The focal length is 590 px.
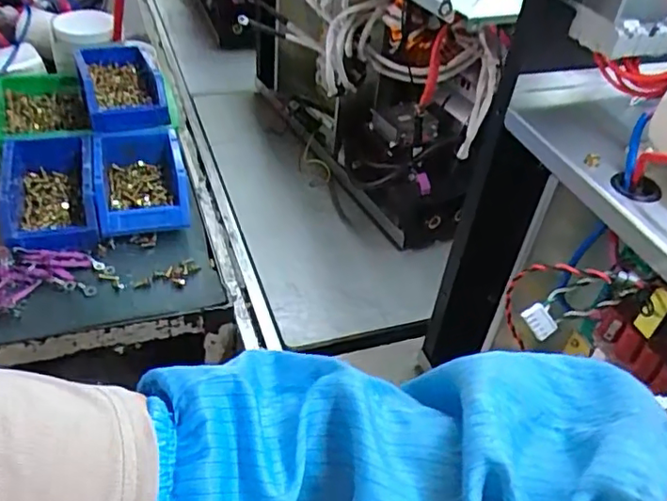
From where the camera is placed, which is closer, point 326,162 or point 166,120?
point 166,120

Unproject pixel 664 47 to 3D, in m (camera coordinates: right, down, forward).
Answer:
(0.217, -0.133, 0.386)

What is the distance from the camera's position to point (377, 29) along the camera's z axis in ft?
2.657

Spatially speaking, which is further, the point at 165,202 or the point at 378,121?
the point at 378,121

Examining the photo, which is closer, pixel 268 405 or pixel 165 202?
pixel 268 405

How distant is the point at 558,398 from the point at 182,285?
51.1cm

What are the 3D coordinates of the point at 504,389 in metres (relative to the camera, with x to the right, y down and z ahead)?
(0.070, 0.057, 0.242)

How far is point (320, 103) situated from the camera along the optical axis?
103.9 centimetres

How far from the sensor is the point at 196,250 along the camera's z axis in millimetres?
736

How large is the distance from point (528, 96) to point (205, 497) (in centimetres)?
36.6

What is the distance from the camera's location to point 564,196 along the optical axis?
0.478 m

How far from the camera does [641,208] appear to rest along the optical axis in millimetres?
361

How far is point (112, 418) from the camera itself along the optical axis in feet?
0.747

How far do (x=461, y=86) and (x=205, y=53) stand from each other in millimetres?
598

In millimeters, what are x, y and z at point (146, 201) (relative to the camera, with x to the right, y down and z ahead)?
(-244, -64, 767)

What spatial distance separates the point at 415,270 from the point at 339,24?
1.154ft

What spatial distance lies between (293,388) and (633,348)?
9.32 inches

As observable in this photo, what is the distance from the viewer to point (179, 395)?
0.807 feet

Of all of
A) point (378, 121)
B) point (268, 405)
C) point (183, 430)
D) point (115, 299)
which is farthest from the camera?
point (378, 121)

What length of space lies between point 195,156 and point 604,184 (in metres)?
0.678

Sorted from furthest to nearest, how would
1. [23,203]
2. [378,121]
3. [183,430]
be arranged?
[378,121] > [23,203] > [183,430]

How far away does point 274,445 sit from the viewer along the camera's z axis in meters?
0.250

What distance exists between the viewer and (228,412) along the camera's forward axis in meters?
0.247
